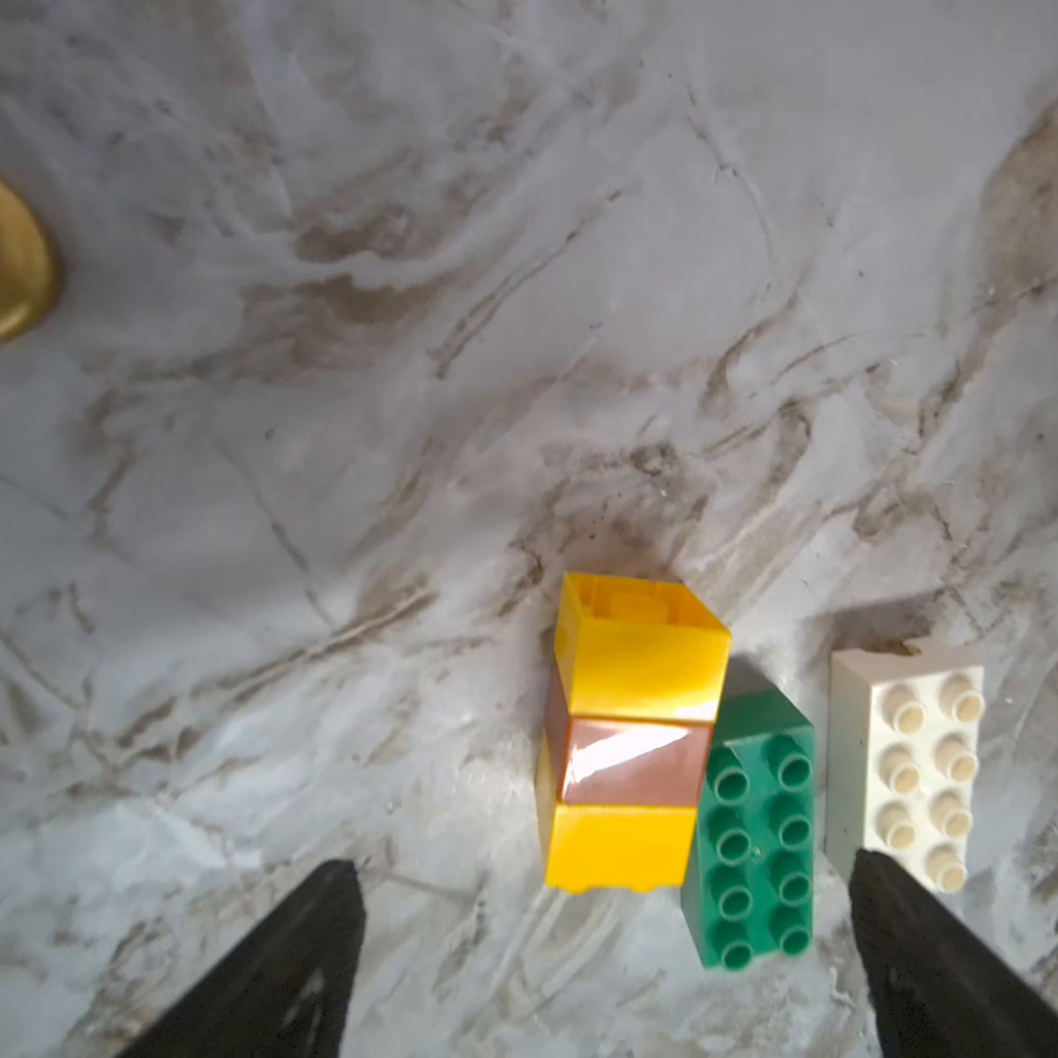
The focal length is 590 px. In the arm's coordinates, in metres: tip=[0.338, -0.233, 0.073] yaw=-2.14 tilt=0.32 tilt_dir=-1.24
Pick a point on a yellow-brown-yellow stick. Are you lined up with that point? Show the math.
Yellow-brown-yellow stick: pixel (629, 733)
Where the gripper would land: (576, 774)
Gap right in the image ~ 0.011 m
Gap up in the image ~ 0.008 m
Image right, in the arm's axes = (cos(yaw), sin(yaw)) = (cos(-2.14), sin(-2.14)) = (-0.539, -0.842)
Image up, in the arm's axes = (-sin(yaw), cos(yaw)) = (0.842, -0.539)
Move = gap right * image right + gap up * image up = 0.011 * (-0.539, -0.842) + 0.008 * (0.842, -0.539) = (0.001, -0.014) m
Goal = tip + move = (0.338, -0.233) + (0.001, -0.014) = (0.339, -0.247) m
Length of the move = sqrt(0.001**2 + (-0.014)**2) = 0.014 m
Lined up (within 0.02 m)? 0.014 < 0.02, so yes
